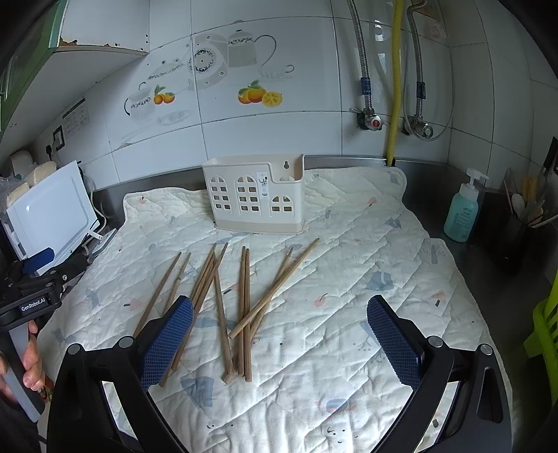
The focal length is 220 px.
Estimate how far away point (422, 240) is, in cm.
34.8
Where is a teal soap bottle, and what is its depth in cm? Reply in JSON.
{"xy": [458, 221], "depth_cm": 33.5}
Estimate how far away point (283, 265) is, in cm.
34.3
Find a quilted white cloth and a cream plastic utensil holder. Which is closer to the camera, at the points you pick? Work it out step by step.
Quilted white cloth: at (324, 389), depth ~ 17.5 cm
Cream plastic utensil holder: at (256, 194), depth ~ 38.1 cm
Comparison: 17.5 < 38.1
Answer: quilted white cloth
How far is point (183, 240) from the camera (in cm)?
42.8
